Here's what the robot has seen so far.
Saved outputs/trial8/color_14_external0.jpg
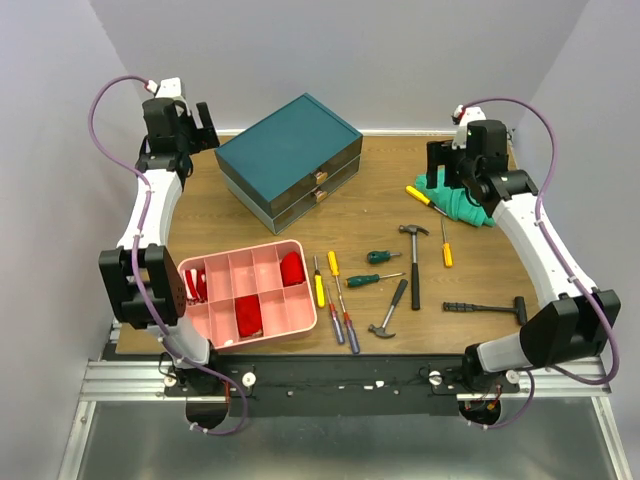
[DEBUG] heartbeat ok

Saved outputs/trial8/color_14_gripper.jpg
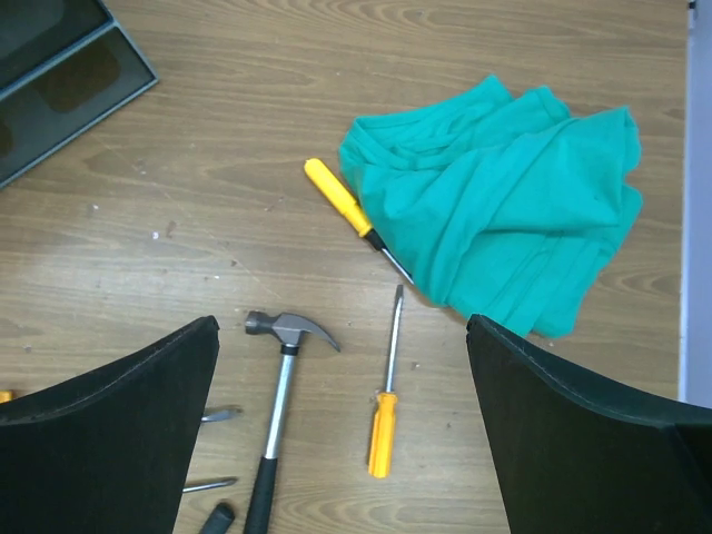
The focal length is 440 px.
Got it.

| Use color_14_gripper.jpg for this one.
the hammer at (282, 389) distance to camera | 35.7 centimeters. |
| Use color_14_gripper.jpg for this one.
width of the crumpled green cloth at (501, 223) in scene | 26.3 centimeters. |
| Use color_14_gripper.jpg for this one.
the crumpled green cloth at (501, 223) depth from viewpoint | 32.4 centimeters. |
